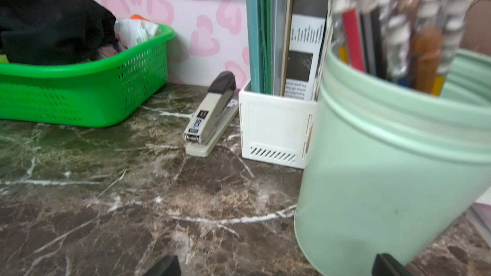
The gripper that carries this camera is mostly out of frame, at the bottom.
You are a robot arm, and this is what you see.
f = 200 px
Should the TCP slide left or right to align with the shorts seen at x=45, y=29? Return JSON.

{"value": "left"}

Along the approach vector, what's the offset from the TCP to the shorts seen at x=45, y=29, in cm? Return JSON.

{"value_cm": 21.5}

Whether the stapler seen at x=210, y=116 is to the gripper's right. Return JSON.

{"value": false}

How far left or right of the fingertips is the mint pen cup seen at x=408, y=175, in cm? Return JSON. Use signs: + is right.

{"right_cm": 6.2}

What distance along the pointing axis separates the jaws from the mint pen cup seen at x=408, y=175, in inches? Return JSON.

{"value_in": 0.7}

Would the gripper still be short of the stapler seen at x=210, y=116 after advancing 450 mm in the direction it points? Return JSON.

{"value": false}

